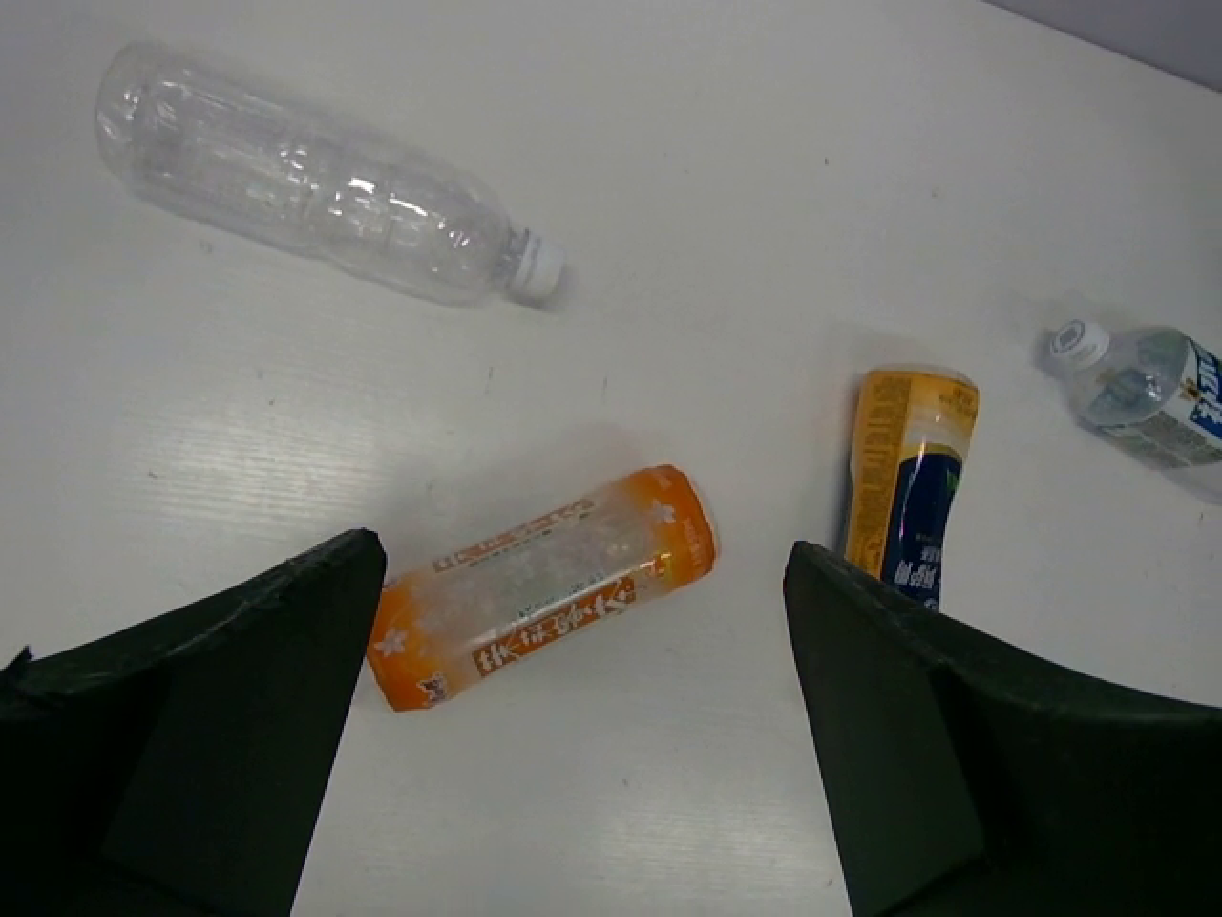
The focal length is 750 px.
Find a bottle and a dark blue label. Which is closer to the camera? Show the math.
Bottle: pixel (218, 148), depth ≈ 33.6 cm
Dark blue label: pixel (927, 486), depth ≈ 40.4 cm
Comparison: 33.6 < 40.4
Closer to the camera: bottle
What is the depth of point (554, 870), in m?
0.402
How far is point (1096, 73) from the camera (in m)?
0.526
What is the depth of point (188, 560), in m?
0.358
